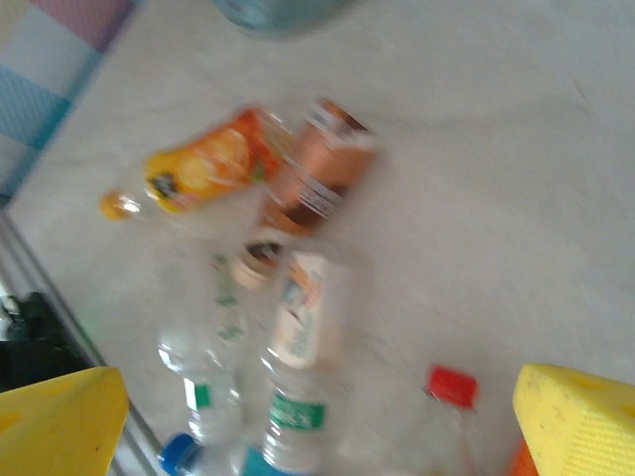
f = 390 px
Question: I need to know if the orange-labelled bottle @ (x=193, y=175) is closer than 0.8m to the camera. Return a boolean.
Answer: True

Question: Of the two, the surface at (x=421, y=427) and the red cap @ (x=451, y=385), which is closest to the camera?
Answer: The red cap @ (x=451, y=385).

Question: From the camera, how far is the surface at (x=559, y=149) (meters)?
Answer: 0.278m.

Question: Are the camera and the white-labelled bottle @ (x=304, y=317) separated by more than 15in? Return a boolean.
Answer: False

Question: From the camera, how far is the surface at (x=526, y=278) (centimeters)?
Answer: 27.0cm.

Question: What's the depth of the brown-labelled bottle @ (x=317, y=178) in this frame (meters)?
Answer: 0.293m.

